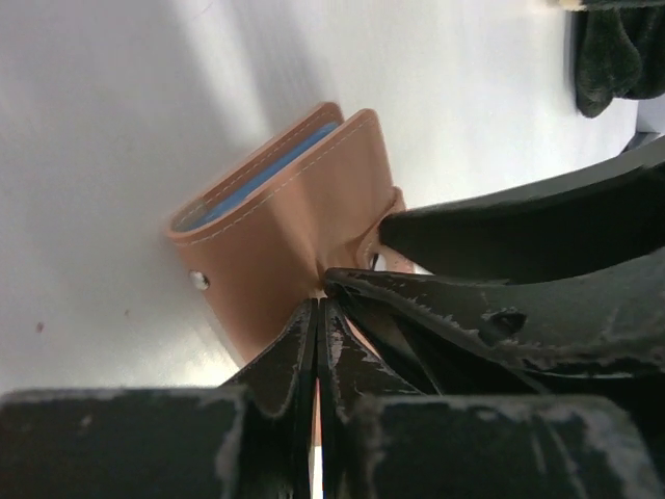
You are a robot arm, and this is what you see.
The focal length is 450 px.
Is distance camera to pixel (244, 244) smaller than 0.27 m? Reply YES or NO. YES
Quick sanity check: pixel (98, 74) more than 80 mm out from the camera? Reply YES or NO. YES
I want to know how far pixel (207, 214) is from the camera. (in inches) roughly 5.0 in
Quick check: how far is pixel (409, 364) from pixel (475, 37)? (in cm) roughly 16.2 cm
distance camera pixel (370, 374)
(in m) roughly 0.083 m
